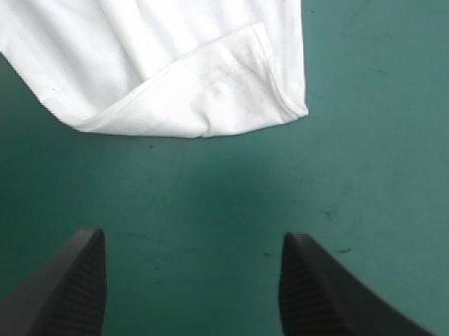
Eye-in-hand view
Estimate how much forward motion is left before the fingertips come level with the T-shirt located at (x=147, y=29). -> About 0.190 m, forward only.
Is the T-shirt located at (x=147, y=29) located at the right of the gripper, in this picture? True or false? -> false
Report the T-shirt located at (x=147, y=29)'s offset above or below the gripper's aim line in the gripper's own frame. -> It's 0.031 m up in the gripper's frame.
